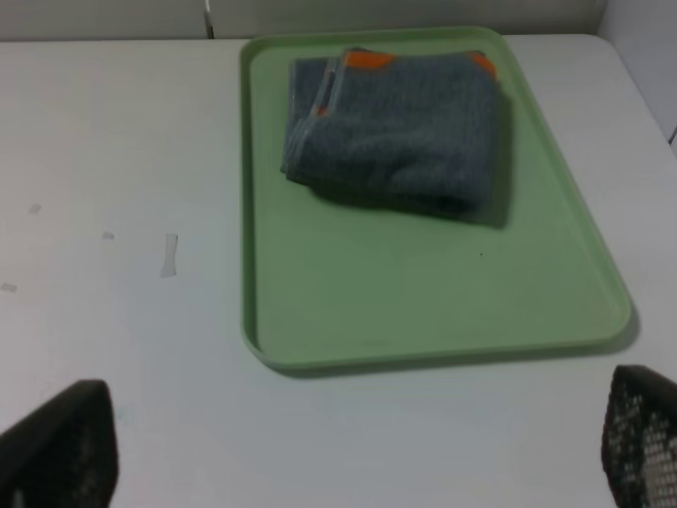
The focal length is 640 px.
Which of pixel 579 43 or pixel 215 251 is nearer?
pixel 215 251

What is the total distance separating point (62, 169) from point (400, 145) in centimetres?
27.6

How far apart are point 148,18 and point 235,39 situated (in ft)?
0.275

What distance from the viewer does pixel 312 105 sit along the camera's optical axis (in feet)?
1.781

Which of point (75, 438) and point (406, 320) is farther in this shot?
point (406, 320)

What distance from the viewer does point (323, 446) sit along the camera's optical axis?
38.8cm

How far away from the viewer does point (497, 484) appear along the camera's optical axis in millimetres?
376

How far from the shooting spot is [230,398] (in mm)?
406

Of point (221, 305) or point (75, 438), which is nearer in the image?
point (75, 438)

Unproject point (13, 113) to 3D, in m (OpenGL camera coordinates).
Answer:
(-0.288, 0.124, -0.573)

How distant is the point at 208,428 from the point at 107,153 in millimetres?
268

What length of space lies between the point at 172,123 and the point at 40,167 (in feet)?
0.372

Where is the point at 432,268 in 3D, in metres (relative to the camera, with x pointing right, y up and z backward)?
(0.067, -0.010, -0.473)

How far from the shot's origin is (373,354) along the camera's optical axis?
42.7 cm

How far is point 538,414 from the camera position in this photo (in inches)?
15.89

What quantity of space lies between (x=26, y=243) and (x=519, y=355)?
0.362 m

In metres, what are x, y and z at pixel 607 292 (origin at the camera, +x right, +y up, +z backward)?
(0.190, -0.027, -0.462)

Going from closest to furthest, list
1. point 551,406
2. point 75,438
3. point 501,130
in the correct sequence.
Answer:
1. point 75,438
2. point 551,406
3. point 501,130

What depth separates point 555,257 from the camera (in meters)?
0.482

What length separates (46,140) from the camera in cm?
55.2

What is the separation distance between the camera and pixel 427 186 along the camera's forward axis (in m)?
0.483

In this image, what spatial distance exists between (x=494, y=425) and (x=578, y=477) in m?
0.054

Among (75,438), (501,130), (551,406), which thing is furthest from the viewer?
(501,130)
